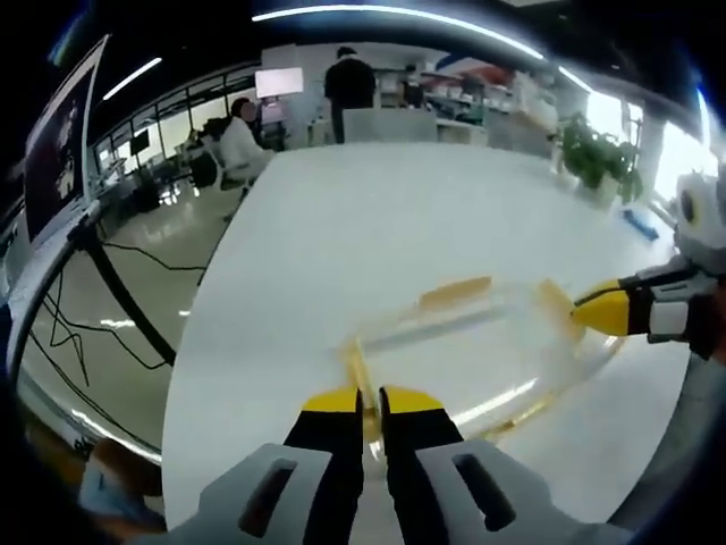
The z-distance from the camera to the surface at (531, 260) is 11.0 in.
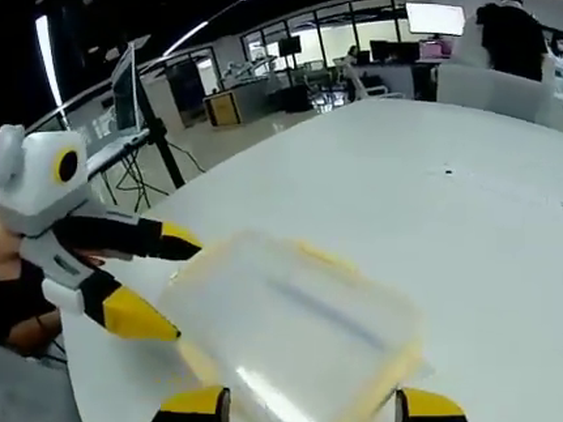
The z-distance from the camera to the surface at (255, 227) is 14.3 in.
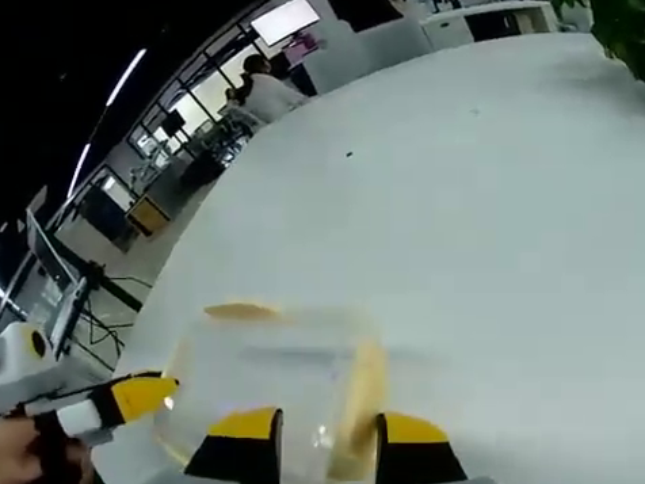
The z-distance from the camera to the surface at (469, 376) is 5.6 in.
